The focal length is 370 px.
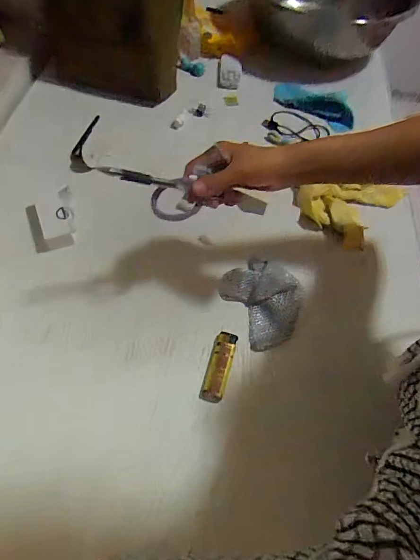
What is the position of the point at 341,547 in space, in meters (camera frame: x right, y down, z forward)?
(0.058, 0.119, 0.163)

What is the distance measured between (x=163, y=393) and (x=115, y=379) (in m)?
0.060

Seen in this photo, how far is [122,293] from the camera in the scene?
0.489 meters

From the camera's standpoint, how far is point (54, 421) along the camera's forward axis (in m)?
0.420

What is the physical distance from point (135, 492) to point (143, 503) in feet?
0.045

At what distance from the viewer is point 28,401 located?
435mm

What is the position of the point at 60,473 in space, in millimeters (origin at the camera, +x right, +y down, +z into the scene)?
(-158, 206, 391)

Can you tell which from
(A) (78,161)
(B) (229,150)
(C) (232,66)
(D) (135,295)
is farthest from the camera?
(C) (232,66)

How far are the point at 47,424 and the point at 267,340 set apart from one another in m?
0.277

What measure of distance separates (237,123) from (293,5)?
1.538ft

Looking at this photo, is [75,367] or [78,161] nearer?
[75,367]

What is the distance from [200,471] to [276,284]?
23.9 cm

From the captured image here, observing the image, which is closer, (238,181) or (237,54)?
(238,181)

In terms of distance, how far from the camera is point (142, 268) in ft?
1.660

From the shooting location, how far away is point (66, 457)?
1.317ft

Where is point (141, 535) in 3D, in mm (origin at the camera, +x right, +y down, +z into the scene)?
(-68, 254, 366)

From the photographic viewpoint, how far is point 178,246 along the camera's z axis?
0.526 meters

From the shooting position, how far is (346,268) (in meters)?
0.541

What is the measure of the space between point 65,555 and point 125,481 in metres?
0.078

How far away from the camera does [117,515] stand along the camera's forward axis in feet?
1.224

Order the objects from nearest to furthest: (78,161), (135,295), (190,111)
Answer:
(135,295) → (78,161) → (190,111)

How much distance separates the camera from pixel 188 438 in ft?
1.382
